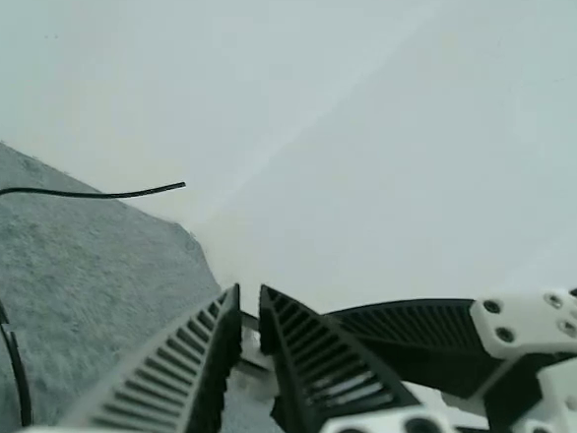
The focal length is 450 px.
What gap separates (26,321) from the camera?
0.784 feet

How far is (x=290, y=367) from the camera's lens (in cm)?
9.1

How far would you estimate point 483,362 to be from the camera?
139 millimetres

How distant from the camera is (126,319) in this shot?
0.320 m

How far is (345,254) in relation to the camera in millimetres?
590

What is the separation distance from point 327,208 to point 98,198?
0.313m

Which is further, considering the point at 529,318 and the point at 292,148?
the point at 292,148

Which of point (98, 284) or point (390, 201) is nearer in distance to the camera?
point (98, 284)

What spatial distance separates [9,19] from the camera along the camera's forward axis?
14.01 inches

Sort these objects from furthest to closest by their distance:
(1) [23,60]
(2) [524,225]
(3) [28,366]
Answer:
(2) [524,225]
(1) [23,60]
(3) [28,366]

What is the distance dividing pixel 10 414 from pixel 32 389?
0.060ft

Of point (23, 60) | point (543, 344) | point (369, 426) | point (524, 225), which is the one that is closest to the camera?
point (369, 426)

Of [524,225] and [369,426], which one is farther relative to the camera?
[524,225]

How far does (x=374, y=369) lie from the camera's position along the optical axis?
87 mm

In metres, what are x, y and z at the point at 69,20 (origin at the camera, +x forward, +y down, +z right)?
(0.444, -0.196, -0.219)

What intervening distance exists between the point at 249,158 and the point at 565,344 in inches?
20.11

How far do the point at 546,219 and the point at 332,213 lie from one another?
10.05 inches

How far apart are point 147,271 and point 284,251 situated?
10.15 inches

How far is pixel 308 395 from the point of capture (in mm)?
84

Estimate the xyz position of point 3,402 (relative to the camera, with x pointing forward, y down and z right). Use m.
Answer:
(0.206, 0.087, -0.134)

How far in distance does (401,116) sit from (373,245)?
0.553 feet

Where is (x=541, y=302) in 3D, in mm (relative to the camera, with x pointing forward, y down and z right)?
(140, 26, 77)

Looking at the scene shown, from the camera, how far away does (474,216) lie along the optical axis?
559 millimetres
